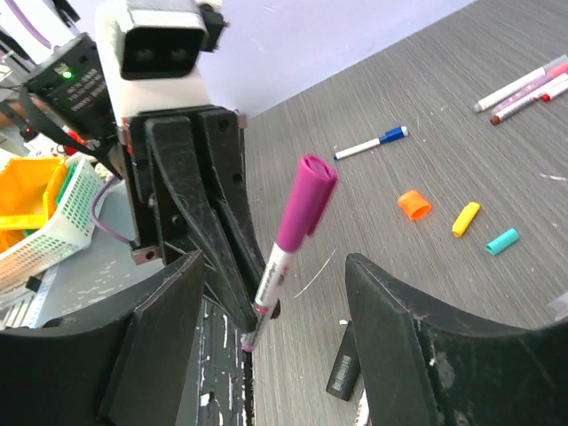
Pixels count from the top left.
The estimated width of the orange cap is 3cm.
Measured in 3D, the distance from the orange cap at [413, 204] to the pen at [316, 177] is 33cm.
Of the two, the white basket and the pen at [316, 177], the farther is the white basket.
Ranking the yellow bin at [30, 181] and the orange cap by depth, the farther comes out as the yellow bin.
